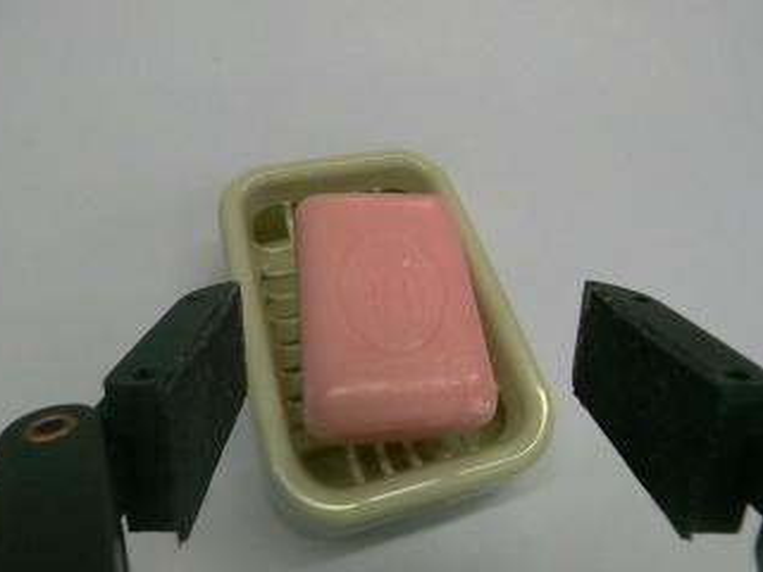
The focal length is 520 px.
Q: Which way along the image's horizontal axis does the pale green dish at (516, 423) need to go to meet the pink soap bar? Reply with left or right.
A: left
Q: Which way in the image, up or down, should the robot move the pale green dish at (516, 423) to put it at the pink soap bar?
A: up
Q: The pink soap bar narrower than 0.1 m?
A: yes
